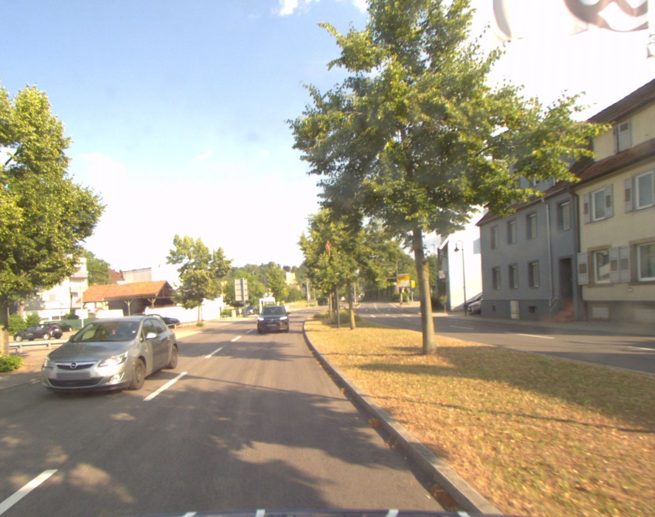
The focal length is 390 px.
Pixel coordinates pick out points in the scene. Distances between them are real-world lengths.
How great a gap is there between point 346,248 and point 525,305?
13.7 metres

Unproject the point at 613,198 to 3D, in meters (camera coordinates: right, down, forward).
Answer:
(12.60, -2.45, 20.99)

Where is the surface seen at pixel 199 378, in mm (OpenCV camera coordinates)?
(-3143, 2896, 8866)

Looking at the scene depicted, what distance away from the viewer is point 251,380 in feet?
28.0

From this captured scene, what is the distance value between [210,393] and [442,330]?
53.3ft

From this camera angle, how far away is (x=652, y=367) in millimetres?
9137

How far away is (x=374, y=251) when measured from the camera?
21.0m

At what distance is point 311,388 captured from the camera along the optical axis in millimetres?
7783

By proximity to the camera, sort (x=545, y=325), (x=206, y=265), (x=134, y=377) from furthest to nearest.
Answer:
1. (x=206, y=265)
2. (x=545, y=325)
3. (x=134, y=377)

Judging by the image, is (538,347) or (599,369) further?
(538,347)

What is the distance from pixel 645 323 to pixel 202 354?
18.5 metres

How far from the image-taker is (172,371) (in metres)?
9.36

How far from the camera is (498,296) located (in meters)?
30.8

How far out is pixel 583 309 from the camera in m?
22.4

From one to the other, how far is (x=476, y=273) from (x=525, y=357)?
37.5 meters

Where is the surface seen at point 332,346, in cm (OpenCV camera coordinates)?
(7, 328, 1451)

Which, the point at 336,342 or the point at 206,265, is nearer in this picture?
the point at 336,342

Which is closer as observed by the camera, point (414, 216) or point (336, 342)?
point (414, 216)

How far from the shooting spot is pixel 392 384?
7433 mm

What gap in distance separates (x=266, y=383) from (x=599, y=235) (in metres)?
19.8

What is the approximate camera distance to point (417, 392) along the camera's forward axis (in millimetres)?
6797

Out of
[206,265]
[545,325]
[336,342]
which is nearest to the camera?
[336,342]

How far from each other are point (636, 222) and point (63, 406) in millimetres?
22560
